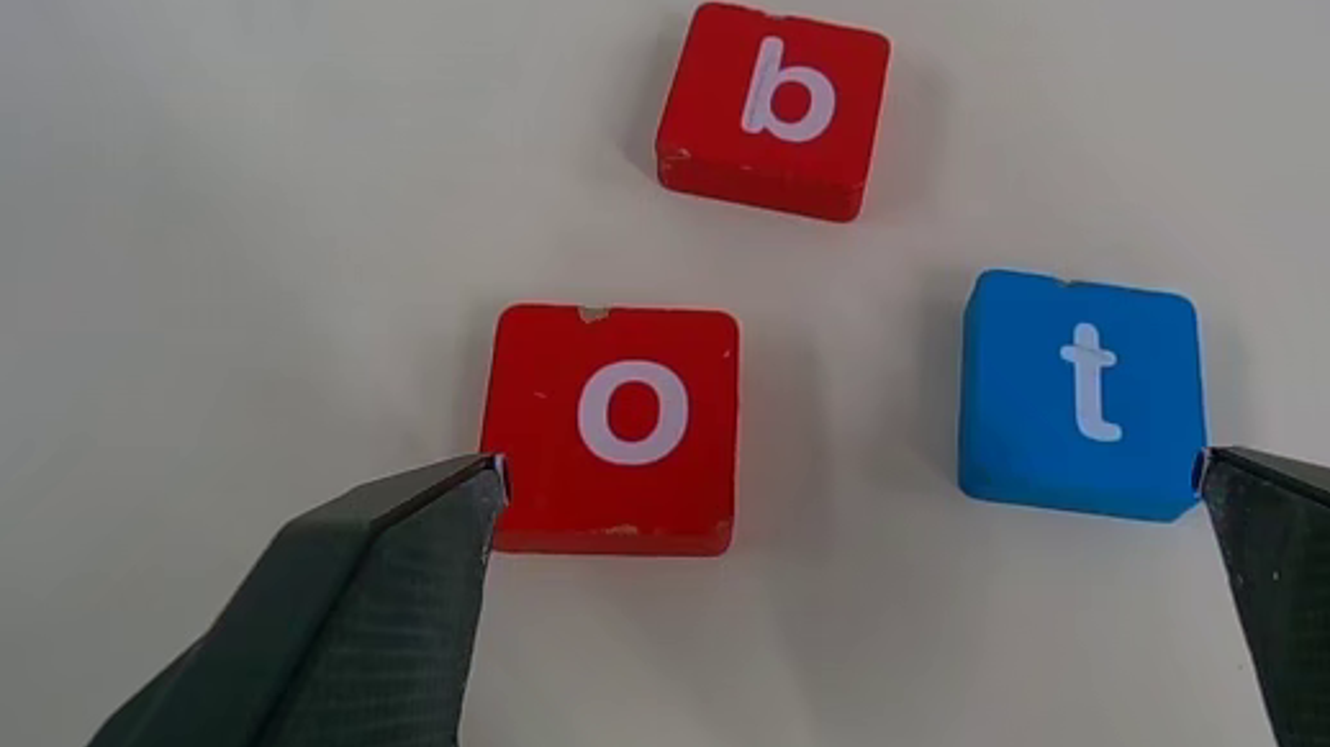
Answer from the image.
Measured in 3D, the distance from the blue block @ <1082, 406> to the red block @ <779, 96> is 68 millimeters.
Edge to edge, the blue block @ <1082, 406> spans 33 millimeters.
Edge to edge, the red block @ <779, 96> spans 33 millimeters.
